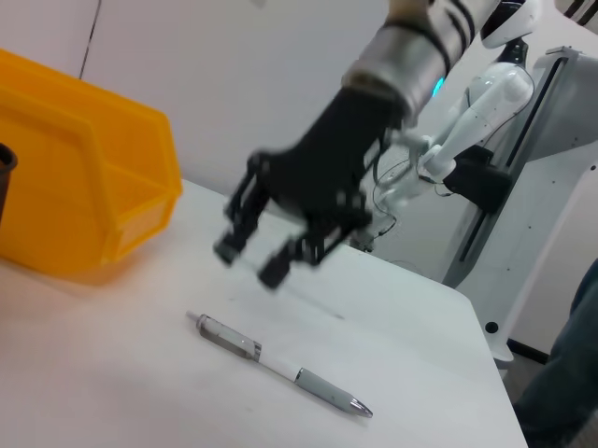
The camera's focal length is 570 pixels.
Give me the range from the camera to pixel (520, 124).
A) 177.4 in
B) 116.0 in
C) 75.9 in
C

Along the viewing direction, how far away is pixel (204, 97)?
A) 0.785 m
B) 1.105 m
A

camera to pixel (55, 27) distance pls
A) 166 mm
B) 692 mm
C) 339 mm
B

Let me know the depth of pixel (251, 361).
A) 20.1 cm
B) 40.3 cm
B

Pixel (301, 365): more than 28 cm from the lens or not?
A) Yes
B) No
A

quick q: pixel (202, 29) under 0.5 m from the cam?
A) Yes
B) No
B

